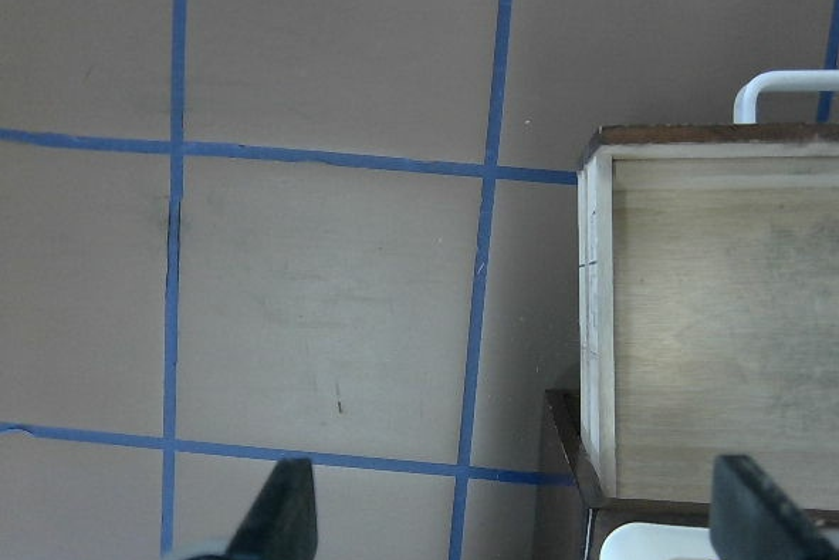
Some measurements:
- Along the approach axis only, how far from the fingertips to the white bar handle located at column 784, row 80 (centimetres)? Leave out the unit.
= 22.3
- Distance and direction, both horizontal and vertical, from the gripper's aim to the white bar handle located at column 784, row 80 (centimetres)? Leave out the unit. Positive means left and down.
= (-15.2, -11.4)
